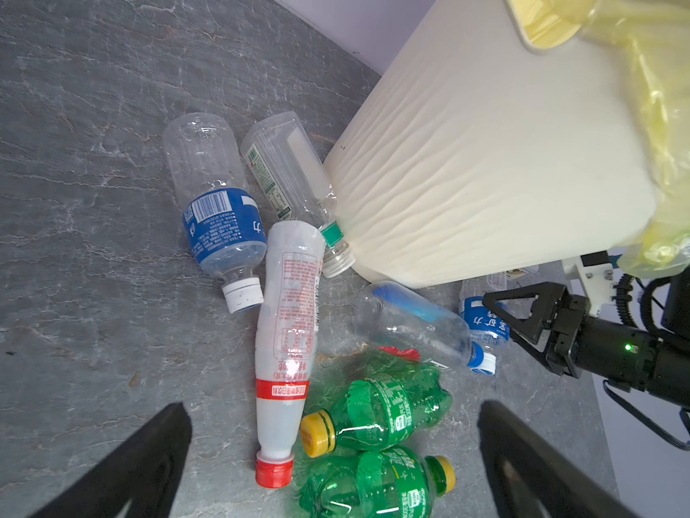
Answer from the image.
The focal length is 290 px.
1. What's the fingertip-to-target distance if the target is the red-capped bottle at 287,341? Tell me briefly.
About 0.151 m straight-line.
